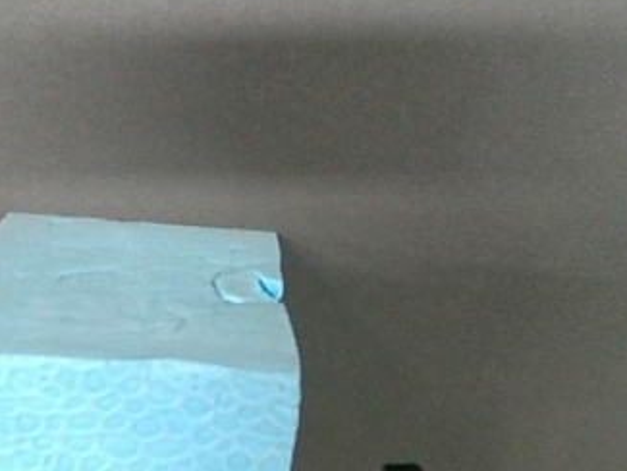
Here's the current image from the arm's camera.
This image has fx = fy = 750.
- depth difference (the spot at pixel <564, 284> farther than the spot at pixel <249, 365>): 7 cm
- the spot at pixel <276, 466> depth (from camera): 11 cm
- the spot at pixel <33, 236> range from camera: 14 cm
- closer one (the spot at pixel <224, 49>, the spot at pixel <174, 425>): the spot at pixel <174, 425>
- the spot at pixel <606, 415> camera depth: 19 cm
